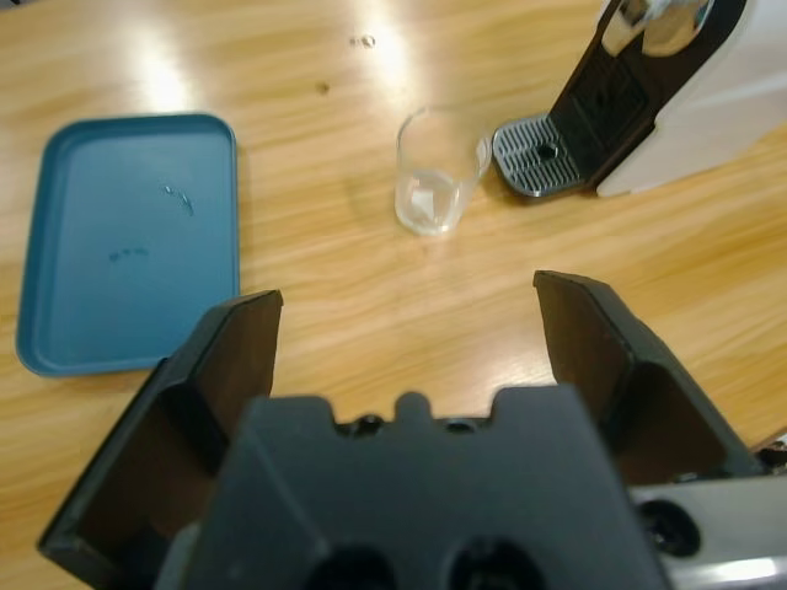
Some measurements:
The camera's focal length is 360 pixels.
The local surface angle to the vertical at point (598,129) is 1 degree.
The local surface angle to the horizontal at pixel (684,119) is 90 degrees.
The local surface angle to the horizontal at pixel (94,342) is 0 degrees.
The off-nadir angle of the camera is 19 degrees.
